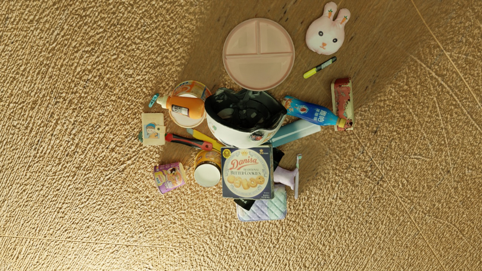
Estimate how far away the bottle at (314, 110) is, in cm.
114.4
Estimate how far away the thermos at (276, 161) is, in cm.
124.8
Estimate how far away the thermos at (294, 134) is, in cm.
120.1
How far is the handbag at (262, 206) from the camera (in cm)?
131.5
